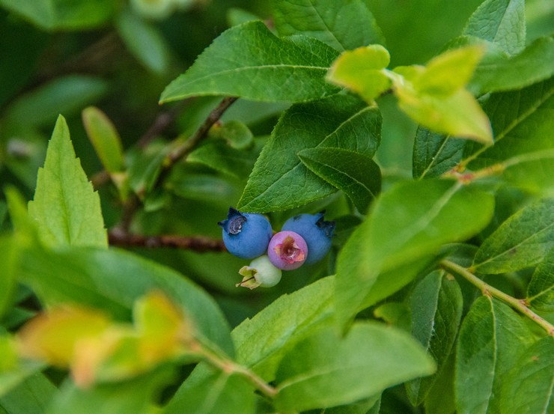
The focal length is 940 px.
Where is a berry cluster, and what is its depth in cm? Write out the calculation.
Location: (275, 246)
Edges: (225, 246), (330, 240)
Apparent size = sqrt((330 - 225)^2 + (246 - 240)^2) = 105 px
Actual size: about 1.7 cm
Depth = focal length * actual size / apparent size = 940 * 1.7 / 105 = 15.2 cm
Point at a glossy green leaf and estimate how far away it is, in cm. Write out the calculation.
Location: (119, 287)
Edges: (22, 260), (222, 315)
Apparent size = sqrt((222 - 22)^2 + (315 - 260)^2) = 207 px
Actual size: about 2.7 cm
Depth = focal length * actual size / apparent size = 940 * 2.7 / 207 = 12.3 cm
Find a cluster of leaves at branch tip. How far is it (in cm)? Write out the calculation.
Location: (108, 339)
Edges: (18, 346), (193, 333)
Apparent size = sqrt((193 - 18)^2 + (346 - 333)^2) = 175 px
Actual size: about 2.1 cm
Depth = focal length * actual size / apparent size = 940 * 2.1 / 175 = 11.3 cm
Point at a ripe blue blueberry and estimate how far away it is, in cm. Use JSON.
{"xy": [245, 233], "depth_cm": 15.5}
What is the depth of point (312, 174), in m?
0.150
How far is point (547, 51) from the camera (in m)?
0.134
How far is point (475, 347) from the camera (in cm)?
14.9
